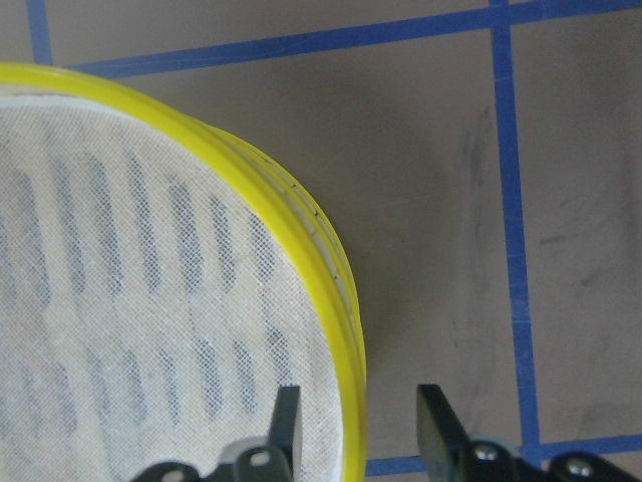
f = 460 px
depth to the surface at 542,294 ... 10 inches
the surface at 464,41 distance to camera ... 9 inches
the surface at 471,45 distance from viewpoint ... 9 inches
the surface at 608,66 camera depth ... 9 inches
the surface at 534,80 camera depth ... 9 inches
